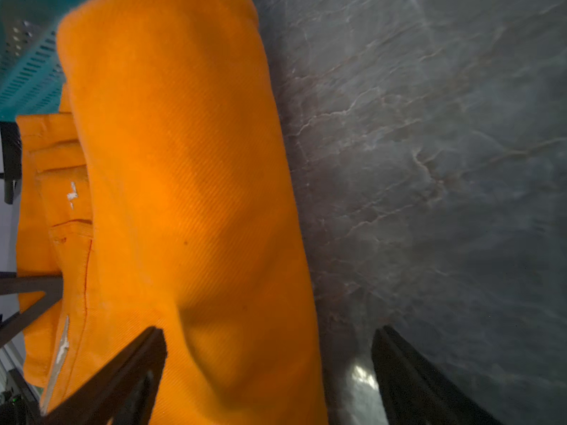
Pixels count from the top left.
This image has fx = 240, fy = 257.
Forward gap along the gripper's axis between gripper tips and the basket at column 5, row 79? 143mm more.
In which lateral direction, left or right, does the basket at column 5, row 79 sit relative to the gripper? left
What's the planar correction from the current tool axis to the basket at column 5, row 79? Move the gripper 202mm to the left and 89mm up.
